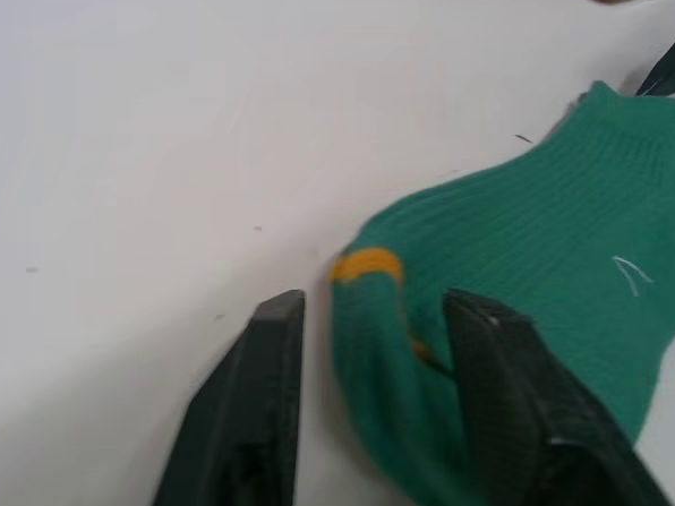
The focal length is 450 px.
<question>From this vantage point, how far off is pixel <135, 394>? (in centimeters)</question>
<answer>9.1 centimeters</answer>
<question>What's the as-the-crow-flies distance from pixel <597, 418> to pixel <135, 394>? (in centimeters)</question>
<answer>8.3 centimeters</answer>
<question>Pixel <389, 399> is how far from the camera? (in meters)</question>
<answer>0.090 meters</answer>
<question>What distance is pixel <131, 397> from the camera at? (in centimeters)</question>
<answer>9.0 centimeters</answer>
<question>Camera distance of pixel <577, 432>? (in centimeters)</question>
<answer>6.0 centimeters</answer>
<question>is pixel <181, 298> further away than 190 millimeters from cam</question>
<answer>No</answer>
